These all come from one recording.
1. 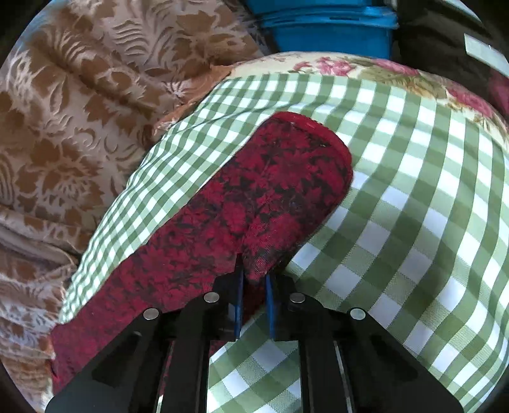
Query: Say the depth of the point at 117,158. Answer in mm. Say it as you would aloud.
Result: Two hundred forty-eight millimetres.
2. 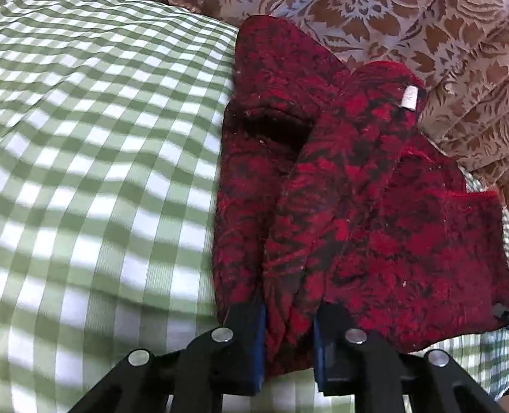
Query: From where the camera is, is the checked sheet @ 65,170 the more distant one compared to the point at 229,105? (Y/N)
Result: N.
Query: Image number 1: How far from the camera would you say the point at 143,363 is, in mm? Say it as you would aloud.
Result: Thirty-eight millimetres.
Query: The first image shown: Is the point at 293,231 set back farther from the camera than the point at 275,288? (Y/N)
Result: Y.
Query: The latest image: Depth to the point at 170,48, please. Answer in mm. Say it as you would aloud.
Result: Two hundred fifty-five millimetres.
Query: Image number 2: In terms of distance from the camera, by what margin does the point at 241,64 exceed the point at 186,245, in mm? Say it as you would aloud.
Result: Seventy-seven millimetres.
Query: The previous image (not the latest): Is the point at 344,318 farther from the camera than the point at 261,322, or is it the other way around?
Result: The point at 261,322.
